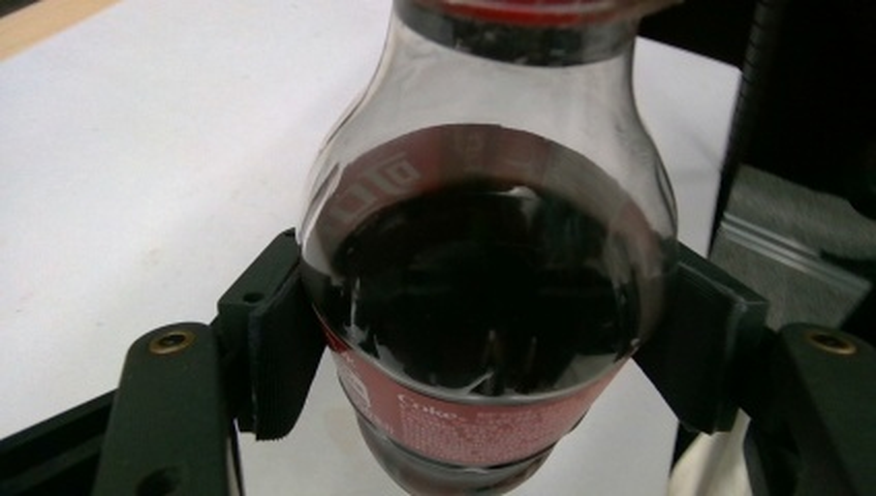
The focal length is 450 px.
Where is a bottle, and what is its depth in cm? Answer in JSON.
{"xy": [488, 230], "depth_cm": 6.5}
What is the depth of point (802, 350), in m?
0.066
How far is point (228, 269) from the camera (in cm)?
24.3
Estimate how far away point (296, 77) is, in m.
0.341
